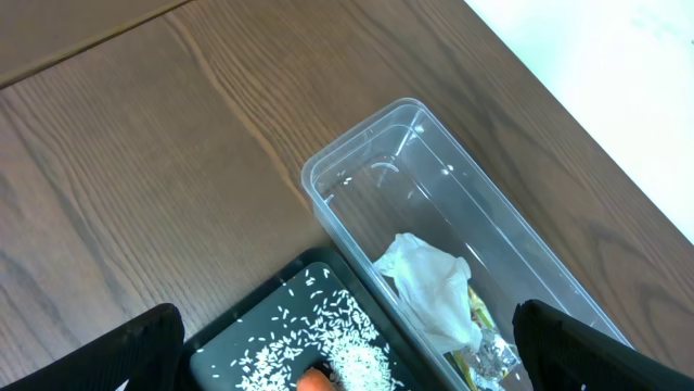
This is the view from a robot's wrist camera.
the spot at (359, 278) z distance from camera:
36.7 cm
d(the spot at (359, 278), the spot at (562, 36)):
36.4 cm
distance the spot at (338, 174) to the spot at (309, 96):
11.5 cm
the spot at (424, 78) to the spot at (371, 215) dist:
19.8 cm
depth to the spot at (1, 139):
35.4 cm
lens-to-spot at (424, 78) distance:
45.3 cm
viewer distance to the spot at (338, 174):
37.1 cm
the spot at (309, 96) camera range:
42.1 cm
